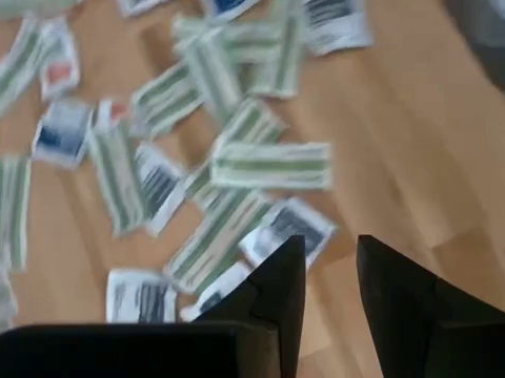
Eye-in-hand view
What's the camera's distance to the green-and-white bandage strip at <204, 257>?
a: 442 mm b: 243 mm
b

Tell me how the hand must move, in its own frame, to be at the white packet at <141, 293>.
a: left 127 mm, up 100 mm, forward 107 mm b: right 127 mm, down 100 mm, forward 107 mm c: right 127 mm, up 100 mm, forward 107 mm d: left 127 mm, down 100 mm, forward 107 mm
d

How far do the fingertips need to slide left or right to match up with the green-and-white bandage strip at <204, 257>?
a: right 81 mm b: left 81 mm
b

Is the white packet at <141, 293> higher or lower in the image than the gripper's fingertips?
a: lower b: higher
a

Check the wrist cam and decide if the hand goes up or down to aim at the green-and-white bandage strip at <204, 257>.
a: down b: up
a

